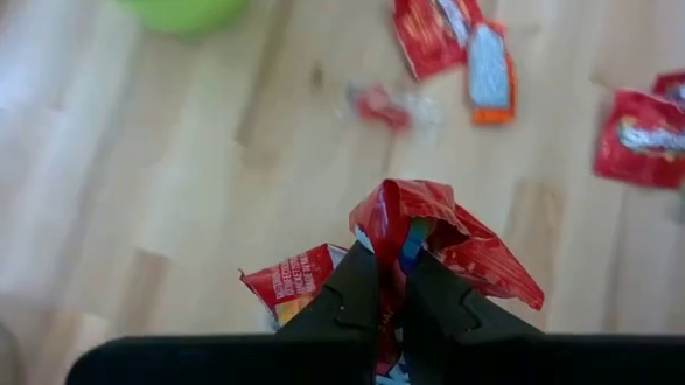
* **farther object (point (543,261) | the crumpled red wrapper @ (444,236)):** point (543,261)
* **depth reading for point (86,342) (cm):** 27.6
* **point (225,97) distance to camera (cm):** 29.7
* **lens-to-point (140,118) distance (cm):** 29.4
